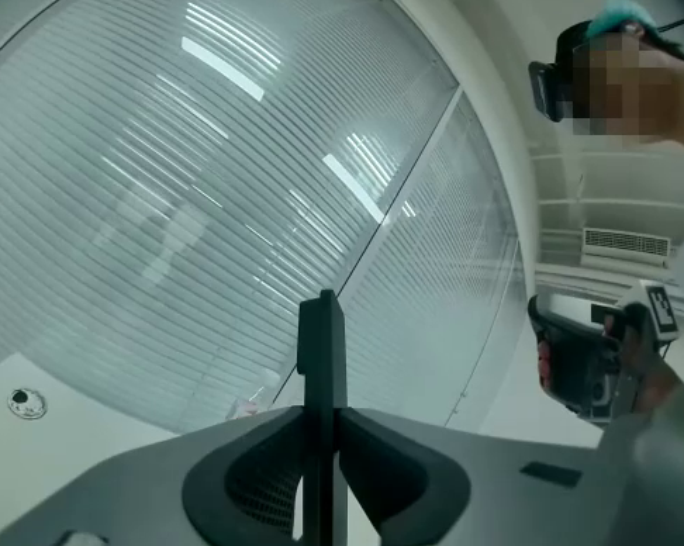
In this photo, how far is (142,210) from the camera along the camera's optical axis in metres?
0.274

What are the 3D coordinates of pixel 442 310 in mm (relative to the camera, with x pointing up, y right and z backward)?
(-140, 404, -812)

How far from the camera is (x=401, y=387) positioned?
0.691 m

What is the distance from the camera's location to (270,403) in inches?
15.35

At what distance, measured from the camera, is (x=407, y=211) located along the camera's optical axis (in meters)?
0.658

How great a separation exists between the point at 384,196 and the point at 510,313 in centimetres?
151.1

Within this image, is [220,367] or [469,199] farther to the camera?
[469,199]

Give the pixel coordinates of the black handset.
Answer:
[318,356]

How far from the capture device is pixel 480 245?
39.30 inches

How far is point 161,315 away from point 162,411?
207 mm

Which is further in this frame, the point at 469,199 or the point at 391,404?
the point at 469,199

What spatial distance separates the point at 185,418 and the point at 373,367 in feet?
1.718

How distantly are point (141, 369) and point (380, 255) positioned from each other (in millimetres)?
627

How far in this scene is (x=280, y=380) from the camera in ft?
1.347

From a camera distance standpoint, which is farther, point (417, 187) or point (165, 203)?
point (417, 187)

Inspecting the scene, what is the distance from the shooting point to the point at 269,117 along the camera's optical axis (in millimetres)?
397

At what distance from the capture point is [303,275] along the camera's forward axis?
46.8cm

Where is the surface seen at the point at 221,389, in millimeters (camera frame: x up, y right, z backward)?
(-242, -253, -362)
